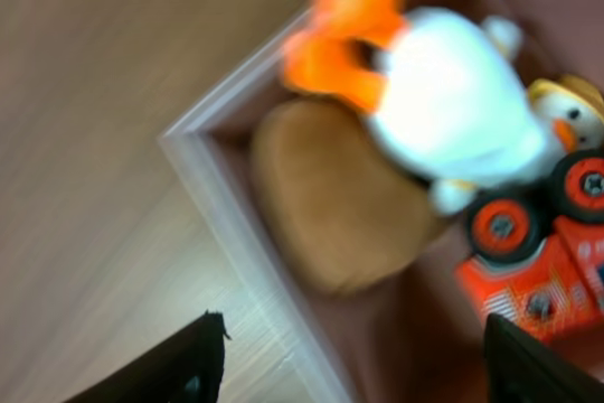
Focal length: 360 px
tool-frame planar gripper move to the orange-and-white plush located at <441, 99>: 3.9 cm to the right and 4.2 cm up
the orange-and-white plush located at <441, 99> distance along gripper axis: 9.5 cm
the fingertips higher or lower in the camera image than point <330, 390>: Higher
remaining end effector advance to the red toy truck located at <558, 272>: 6.0 cm
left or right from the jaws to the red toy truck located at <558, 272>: Right
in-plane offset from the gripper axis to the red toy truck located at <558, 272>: 9.1 cm to the right and 2.7 cm down
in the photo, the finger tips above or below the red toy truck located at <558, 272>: Below
